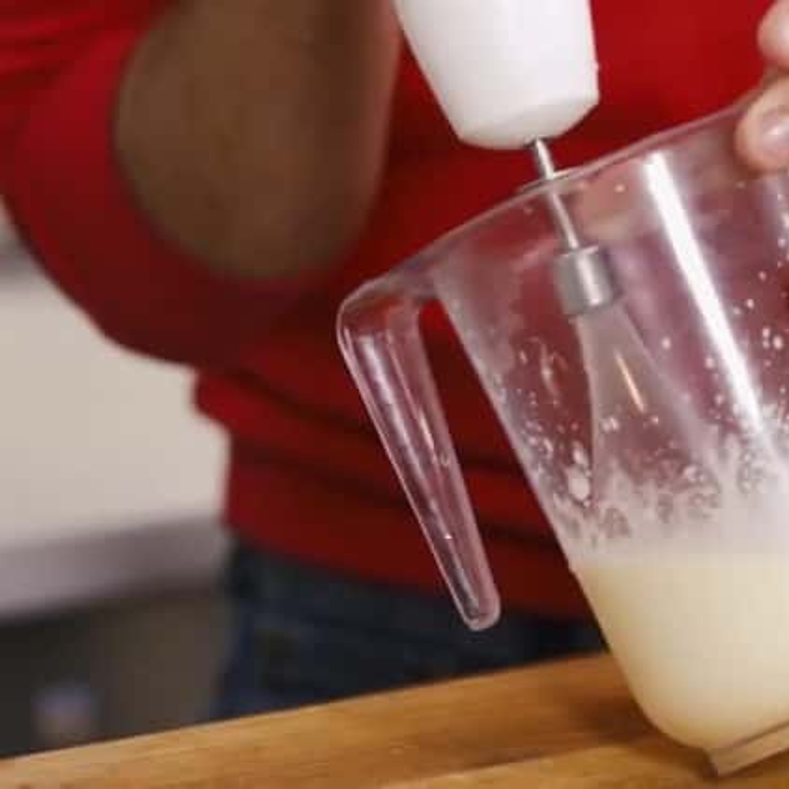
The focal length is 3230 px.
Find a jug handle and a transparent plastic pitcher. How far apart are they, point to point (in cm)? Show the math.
Jug handle: at (416, 432), depth ≈ 109.9 cm
Transparent plastic pitcher: at (694, 438), depth ≈ 104.1 cm
Gap in the image plane ≈ 9.5 cm
Depth gap = 109.9 − 104.1 = 5.8 cm
Total distance = √(gap in the image plane² + depth gap²) = √(9.5² + 5.8²) = 11.1 cm
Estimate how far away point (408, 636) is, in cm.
145.0
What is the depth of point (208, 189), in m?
1.314
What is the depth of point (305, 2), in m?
1.222
